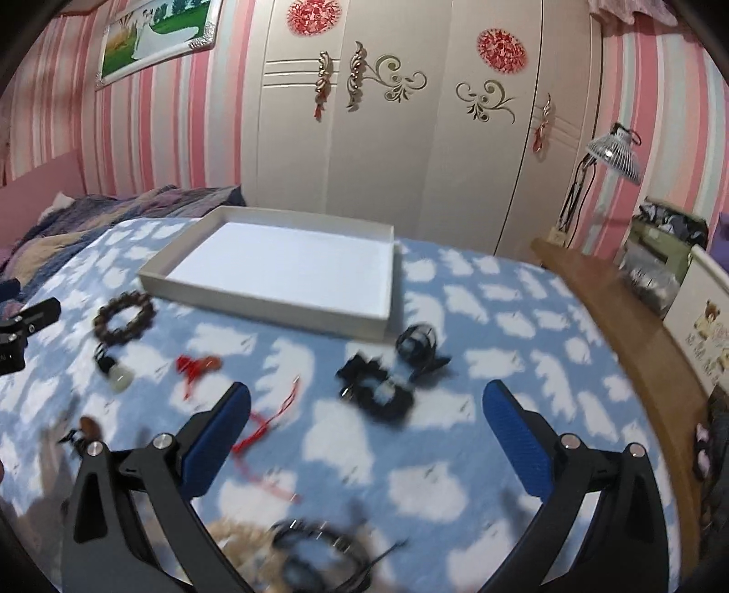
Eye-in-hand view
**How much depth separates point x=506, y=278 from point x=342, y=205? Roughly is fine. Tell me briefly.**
Estimated 71 cm.

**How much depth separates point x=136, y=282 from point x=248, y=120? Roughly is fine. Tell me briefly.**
Estimated 61 cm.

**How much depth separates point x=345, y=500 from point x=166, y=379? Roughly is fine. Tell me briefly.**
Estimated 5 cm.

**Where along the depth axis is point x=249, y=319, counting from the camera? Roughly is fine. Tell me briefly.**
It's about 29 cm away.

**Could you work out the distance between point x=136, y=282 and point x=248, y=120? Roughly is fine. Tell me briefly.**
95 cm

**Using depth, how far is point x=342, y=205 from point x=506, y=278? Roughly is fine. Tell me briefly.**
86 cm or so.

